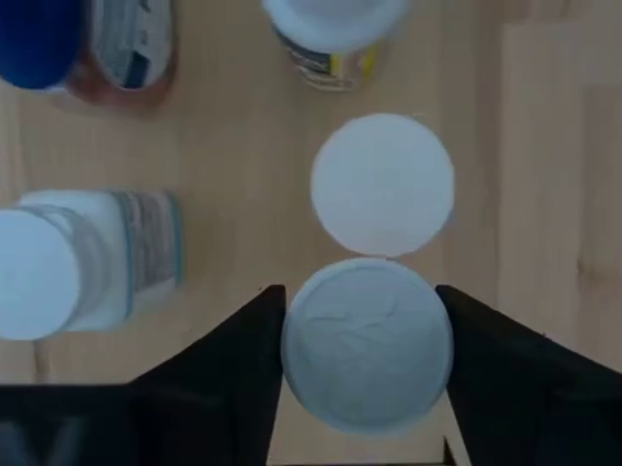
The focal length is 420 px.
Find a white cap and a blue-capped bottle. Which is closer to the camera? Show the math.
White cap: pixel (368, 337), depth ≈ 9.0 cm
Blue-capped bottle: pixel (88, 49), depth ≈ 12.9 cm
Compare the depths: 9.0 < 12.9
Closer: white cap
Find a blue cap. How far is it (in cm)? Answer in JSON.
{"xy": [22, 34], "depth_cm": 11.3}
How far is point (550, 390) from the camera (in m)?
0.060
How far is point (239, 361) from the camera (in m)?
0.066
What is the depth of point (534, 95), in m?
0.231
